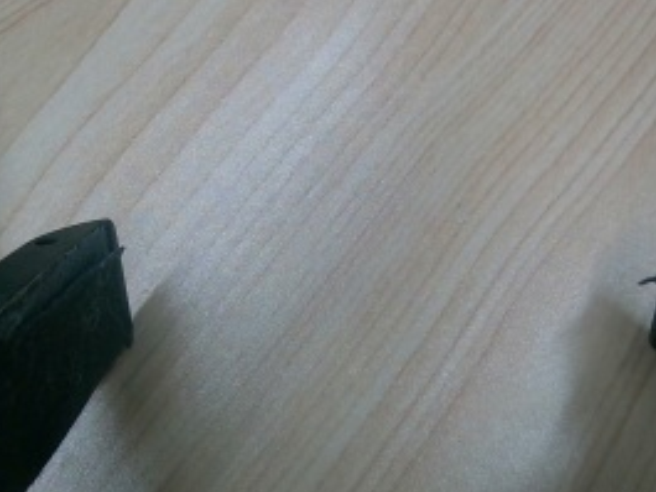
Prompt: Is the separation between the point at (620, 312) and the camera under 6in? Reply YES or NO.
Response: YES

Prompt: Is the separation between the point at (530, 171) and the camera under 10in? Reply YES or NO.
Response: YES

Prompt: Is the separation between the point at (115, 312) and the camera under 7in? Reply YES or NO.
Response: YES

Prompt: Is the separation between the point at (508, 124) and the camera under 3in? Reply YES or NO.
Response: NO

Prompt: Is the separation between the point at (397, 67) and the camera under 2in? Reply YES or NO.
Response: NO

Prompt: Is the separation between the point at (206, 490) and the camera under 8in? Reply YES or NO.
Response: YES

